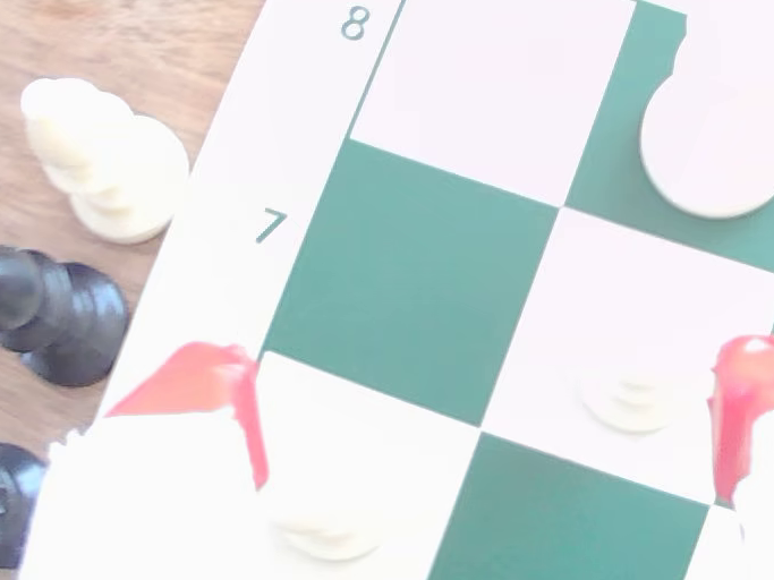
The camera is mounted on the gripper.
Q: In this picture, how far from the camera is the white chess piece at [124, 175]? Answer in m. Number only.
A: 0.213
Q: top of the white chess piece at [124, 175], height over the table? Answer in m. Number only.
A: 0.044
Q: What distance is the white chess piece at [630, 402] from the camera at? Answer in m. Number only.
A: 0.213
